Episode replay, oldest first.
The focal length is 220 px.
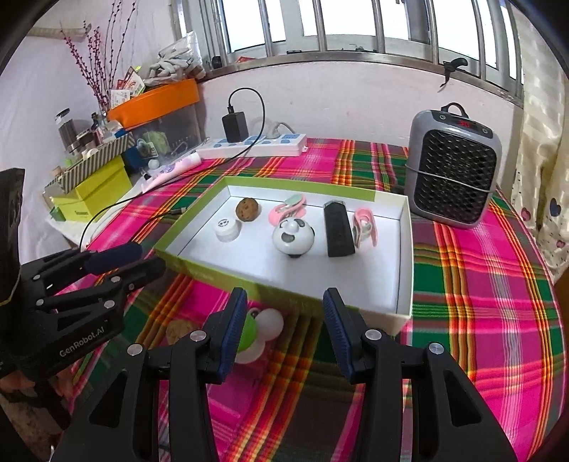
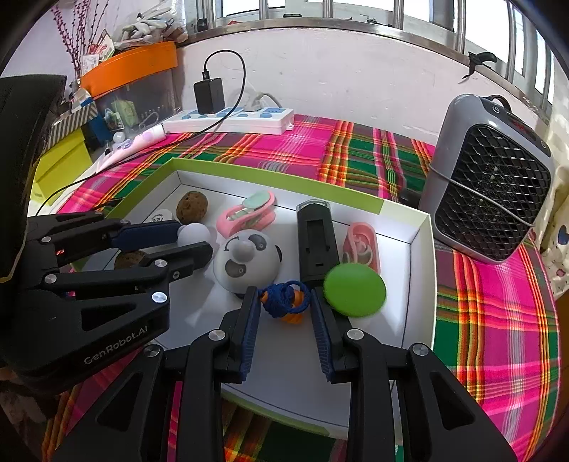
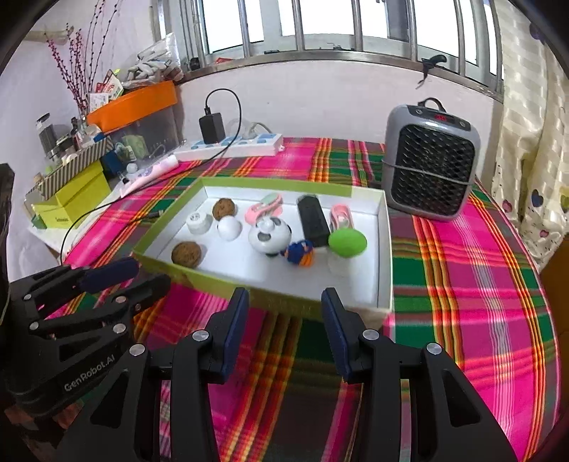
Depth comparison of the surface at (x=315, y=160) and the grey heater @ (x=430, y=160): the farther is the surface at (x=315, y=160).
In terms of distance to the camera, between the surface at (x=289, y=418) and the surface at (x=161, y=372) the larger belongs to the surface at (x=289, y=418).
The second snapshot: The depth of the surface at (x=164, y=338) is 113 mm.
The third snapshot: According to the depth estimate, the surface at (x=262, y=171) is 357 mm from the camera.
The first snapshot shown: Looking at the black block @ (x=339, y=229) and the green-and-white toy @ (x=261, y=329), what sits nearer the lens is the green-and-white toy.
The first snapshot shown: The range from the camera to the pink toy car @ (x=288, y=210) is 238 mm.
